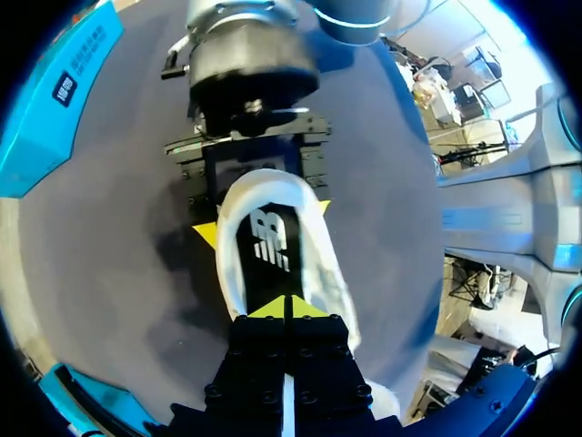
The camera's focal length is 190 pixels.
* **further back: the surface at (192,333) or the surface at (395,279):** the surface at (395,279)
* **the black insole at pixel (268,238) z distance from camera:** 7 in
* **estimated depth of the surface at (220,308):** 8 in
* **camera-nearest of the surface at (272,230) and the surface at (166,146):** the surface at (166,146)
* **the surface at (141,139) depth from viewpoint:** 7 in
